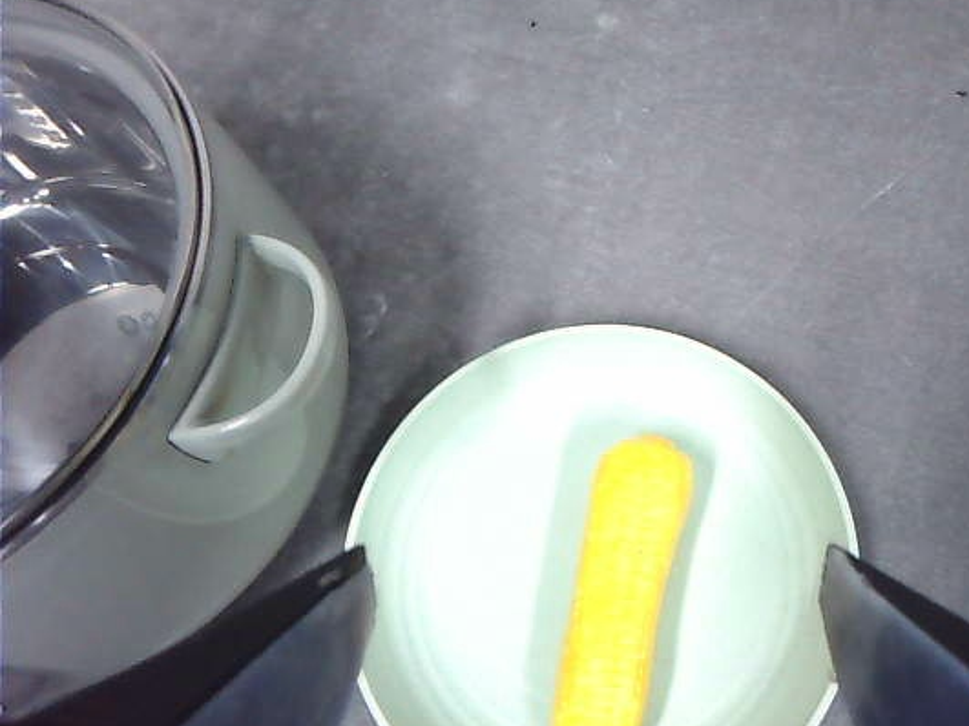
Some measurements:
the lid @ (99,190) vertical misalignment, end effector frame: 31 millimeters up
the lid @ (99,190) along-axis offset from the jaw tips: 254 millimeters
fingertips to the corn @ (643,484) along approach axis: 167 millimeters
the lid @ (99,190) offset left or right of the fingertips: 216 millimeters to the left
the corn left/right from fingers: 18 millimeters to the right
